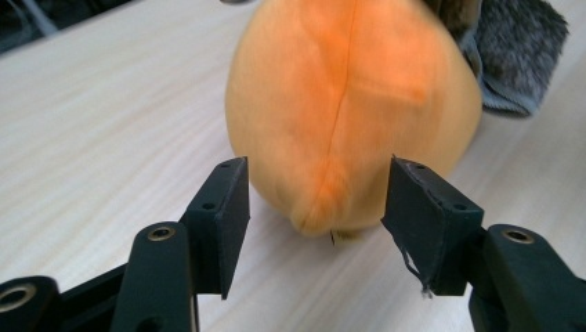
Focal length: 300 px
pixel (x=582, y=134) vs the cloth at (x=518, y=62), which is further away pixel (x=582, y=134)
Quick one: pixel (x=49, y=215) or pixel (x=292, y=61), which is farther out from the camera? pixel (x=49, y=215)
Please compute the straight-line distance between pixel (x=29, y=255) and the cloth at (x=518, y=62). 29.1 cm
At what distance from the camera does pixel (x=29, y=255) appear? 17.5 cm
